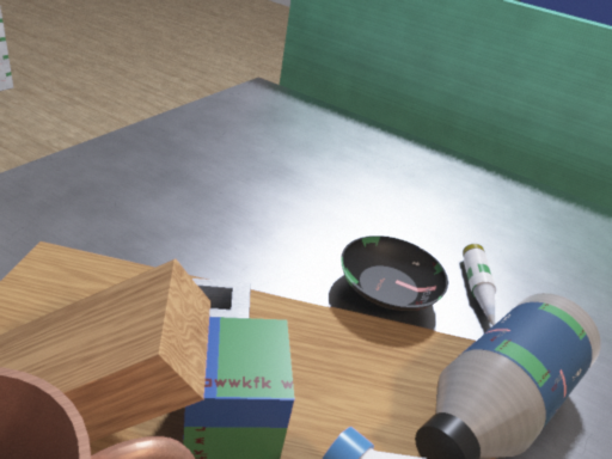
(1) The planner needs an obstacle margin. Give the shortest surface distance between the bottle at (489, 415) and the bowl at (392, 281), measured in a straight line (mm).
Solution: 41 mm
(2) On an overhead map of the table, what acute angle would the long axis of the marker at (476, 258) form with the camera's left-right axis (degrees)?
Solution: 84 degrees
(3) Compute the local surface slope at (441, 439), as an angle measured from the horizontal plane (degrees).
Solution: 89 degrees
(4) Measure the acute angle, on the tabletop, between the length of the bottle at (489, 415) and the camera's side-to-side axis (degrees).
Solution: 44 degrees
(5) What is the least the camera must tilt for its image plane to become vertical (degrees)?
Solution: 35 degrees
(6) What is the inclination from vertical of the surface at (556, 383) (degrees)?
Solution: 42 degrees
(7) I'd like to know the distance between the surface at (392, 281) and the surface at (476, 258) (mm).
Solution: 78 mm
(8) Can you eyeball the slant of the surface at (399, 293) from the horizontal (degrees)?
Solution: 0 degrees
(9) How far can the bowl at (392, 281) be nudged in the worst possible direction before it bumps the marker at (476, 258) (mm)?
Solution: 28 mm
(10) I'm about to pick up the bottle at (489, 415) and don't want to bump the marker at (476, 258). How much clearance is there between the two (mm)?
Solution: 11 mm
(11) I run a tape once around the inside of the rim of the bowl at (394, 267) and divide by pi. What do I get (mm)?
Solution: 80 mm
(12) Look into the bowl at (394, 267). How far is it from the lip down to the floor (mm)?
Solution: 17 mm
